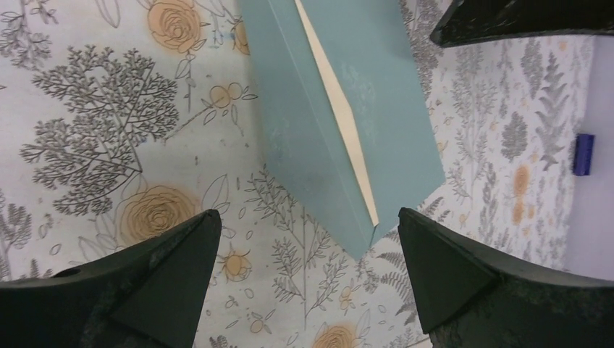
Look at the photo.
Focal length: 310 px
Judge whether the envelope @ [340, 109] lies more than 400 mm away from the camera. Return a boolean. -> false
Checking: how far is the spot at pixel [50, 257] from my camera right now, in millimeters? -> The depth is 147 mm.
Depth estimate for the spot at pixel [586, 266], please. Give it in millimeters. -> It's about 484 mm away.
